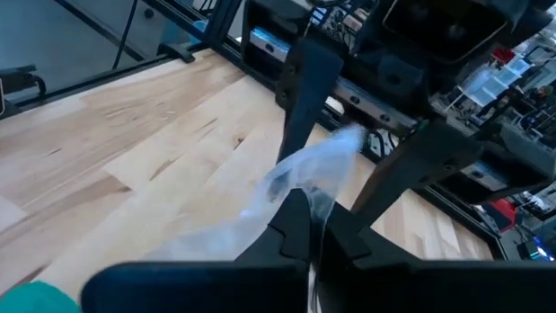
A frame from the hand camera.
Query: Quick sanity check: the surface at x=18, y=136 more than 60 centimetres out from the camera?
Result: No.
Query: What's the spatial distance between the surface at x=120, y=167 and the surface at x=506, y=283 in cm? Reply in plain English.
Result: roughly 32.6 centimetres
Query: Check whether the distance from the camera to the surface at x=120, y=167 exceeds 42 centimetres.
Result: No.
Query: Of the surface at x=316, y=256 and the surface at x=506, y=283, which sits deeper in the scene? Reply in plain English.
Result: The surface at x=316, y=256, by depth.
